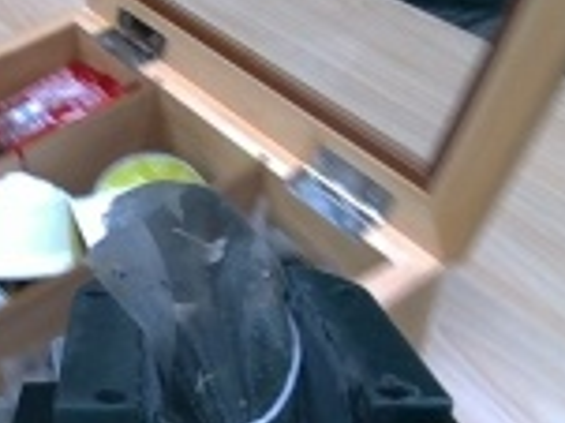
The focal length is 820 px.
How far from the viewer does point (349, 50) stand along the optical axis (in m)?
0.342

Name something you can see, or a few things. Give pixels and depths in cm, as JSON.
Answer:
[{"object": "tea bag", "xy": [203, 372], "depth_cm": 8.7}]

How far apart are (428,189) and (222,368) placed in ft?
0.673

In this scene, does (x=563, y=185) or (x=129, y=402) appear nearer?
(x=129, y=402)

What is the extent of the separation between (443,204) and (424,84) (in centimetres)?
5.9

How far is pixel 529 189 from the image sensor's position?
0.416 m

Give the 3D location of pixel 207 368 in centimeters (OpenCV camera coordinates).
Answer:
(-0.8, 1.7, 8.7)

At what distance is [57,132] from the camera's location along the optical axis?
1.075 feet

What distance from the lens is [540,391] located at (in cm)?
33.3

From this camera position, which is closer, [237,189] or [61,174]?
[237,189]

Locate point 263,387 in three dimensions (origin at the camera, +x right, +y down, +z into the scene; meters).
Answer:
(-0.002, 0.019, 0.088)

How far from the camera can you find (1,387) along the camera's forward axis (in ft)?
0.865

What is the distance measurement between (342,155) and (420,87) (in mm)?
41

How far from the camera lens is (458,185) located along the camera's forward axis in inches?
10.90

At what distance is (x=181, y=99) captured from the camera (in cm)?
34.3

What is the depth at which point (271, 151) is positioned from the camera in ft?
1.048

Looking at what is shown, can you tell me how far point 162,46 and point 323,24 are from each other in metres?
0.070

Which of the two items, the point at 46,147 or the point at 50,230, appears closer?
the point at 50,230
